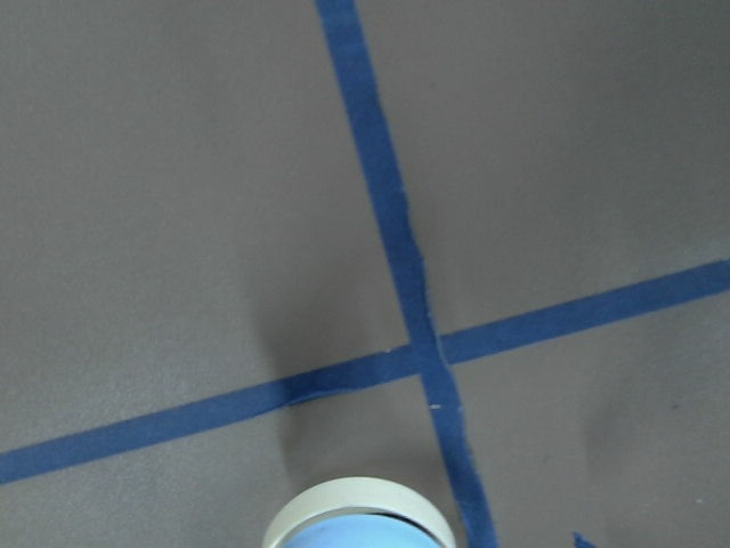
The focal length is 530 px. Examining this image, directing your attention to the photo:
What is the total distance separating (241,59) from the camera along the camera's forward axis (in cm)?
15.0

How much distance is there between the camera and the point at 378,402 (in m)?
0.173

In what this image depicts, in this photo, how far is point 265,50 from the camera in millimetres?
150

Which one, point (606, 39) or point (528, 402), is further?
point (528, 402)

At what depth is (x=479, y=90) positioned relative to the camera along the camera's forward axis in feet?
0.505

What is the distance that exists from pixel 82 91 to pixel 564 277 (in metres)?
0.153

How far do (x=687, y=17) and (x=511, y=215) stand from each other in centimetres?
7.5

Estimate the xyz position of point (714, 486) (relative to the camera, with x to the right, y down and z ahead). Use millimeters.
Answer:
(121, 73, 182)

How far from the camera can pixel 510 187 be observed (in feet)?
0.525

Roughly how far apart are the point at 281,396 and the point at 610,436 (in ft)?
0.363

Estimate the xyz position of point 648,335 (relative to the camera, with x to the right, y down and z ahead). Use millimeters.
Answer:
(92, 19, 172)

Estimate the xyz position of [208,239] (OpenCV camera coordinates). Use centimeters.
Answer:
(-4.7, -1.1, 15.9)

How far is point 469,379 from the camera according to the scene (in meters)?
0.172

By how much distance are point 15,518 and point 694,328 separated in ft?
0.761

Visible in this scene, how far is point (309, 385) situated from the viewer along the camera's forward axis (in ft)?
0.562

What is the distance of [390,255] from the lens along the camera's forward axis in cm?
16.3

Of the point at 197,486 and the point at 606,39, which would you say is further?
the point at 197,486

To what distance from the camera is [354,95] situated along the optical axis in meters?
0.154

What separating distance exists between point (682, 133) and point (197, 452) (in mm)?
182

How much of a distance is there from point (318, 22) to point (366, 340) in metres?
0.095
